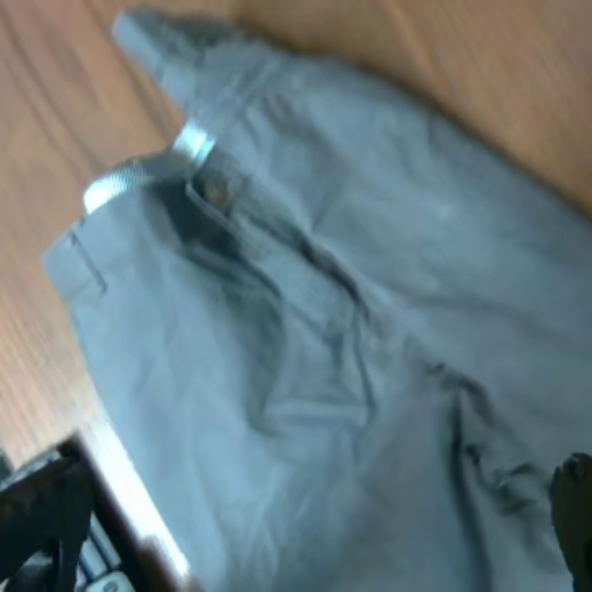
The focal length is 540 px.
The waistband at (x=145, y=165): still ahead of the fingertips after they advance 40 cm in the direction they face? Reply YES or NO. NO
